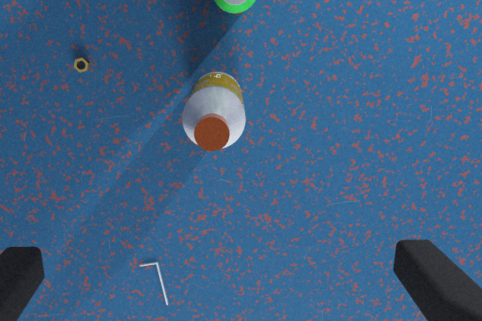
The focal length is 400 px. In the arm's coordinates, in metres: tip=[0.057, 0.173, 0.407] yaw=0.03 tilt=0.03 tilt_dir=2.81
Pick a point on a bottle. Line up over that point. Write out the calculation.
Bottle: at (214, 112)
Spot straight below the gripper: (226, 67)
Offset right in the image ≈ -0.010 m
Offset up in the image ≈ -0.021 m
Image right, in the arm's axes = (cos(yaw), sin(yaw)) = (cos(0.03), sin(0.03)) = (1.000, 0.030)
Image up, in the arm's axes = (-sin(yaw), cos(yaw)) = (-0.030, 1.000)
Move = offset right × image right + offset up × image up = -0.010 × (1.000, 0.030) + (-0.021) × (-0.030, 1.000) = (-0.009, -0.021) m
Target = tip + move = (0.057, 0.173) + (-0.009, -0.021) = (0.048, 0.152) m
Length of the move = √((-0.009)² + (-0.021)²) = 0.023 m
Lined up before moving (within 0.02 m)? 0.023 ≥ 0.02, so no
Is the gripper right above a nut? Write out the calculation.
Nut: at (77, 66)
Spot straight below the gripper: (226, 67)
Offset right in the image ≈ -0.179 m
Offset up in the image ≈ 0.003 m
Image right, in the arm's axes = (cos(yaw), sin(yaw)) = (cos(0.03), sin(0.03)) = (1.000, 0.030)
Image up, in the arm's axes = (-sin(yaw), cos(yaw)) = (-0.030, 1.000)
Move = offset right × image right + offset up × image up = -0.179 × (1.000, 0.030) + 0.003 × (-0.030, 1.000) = (-0.179, -0.002) m
Target = tip + move = (0.057, 0.173) + (-0.179, -0.002) = (-0.122, 0.171) m
Length of the move = √((-0.179)² + (-0.002)²) = 0.179 m
Lined up (within 0.02 m)? 0.179 ≥ 0.02, so no
